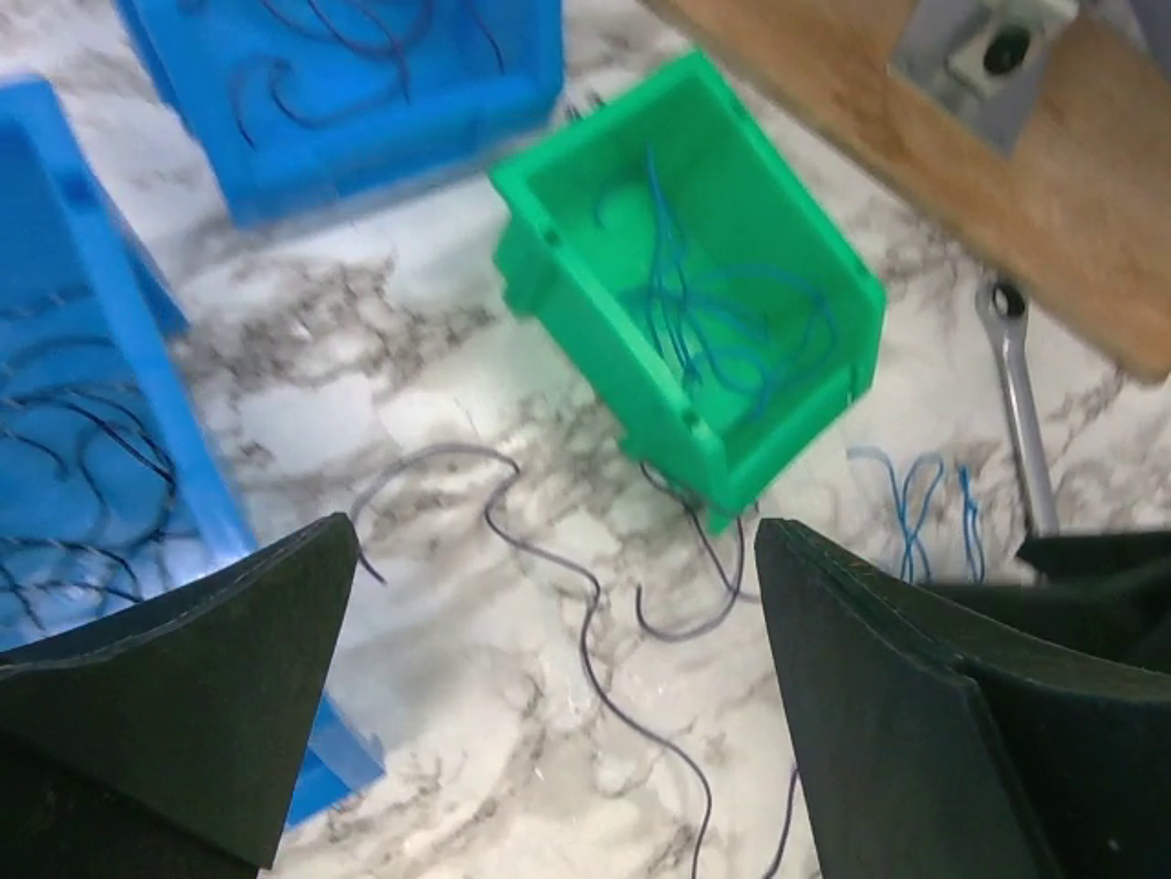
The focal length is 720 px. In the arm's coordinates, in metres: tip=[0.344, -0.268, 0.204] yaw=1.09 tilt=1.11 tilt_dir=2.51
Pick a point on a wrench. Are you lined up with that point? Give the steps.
Wrench: at (1001, 306)
Going straight down, the gripper lands at: (453, 575)
Error right in the image ≈ 0.332 m
Error up in the image ≈ 0.168 m
Image right, in the arm's axes = (cos(yaw), sin(yaw)) = (cos(1.09), sin(1.09)) = (0.462, 0.887)
Image up, in the arm's axes = (-sin(yaw), cos(yaw)) = (-0.887, 0.462)
Move = error right × image right + error up × image up = 0.332 × (0.462, 0.887) + 0.168 × (-0.887, 0.462) = (0.004, 0.372) m
Goal = tip + move = (0.344, -0.268) + (0.004, 0.372) = (0.348, 0.104) m
Length of the move = √(0.004² + 0.372²) = 0.372 m
Lined up (within 0.02 m)? 0.372 ≥ 0.02, so no
